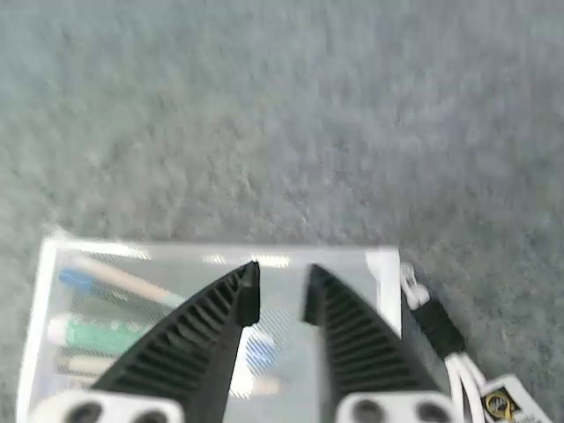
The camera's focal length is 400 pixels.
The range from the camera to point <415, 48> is 283 mm.
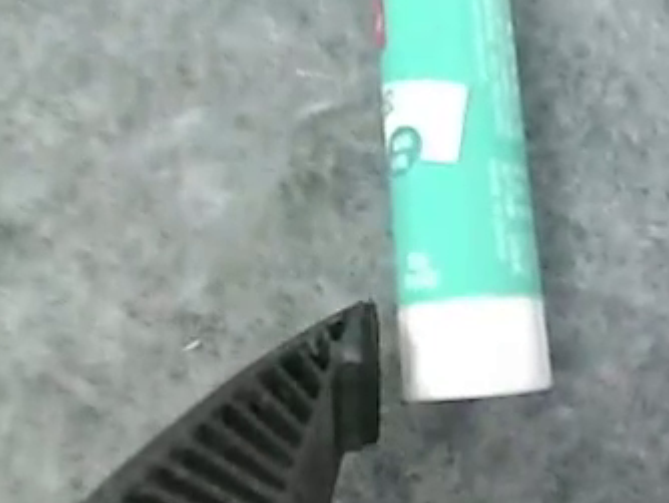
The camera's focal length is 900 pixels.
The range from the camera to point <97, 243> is 136 mm.
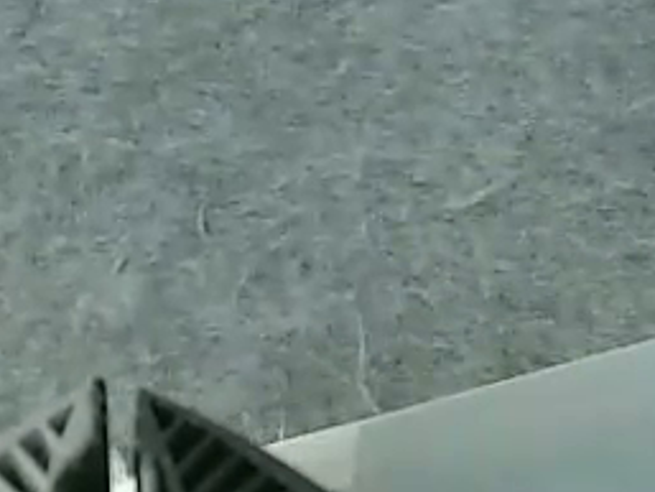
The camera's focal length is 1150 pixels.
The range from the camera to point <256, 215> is 303 mm.
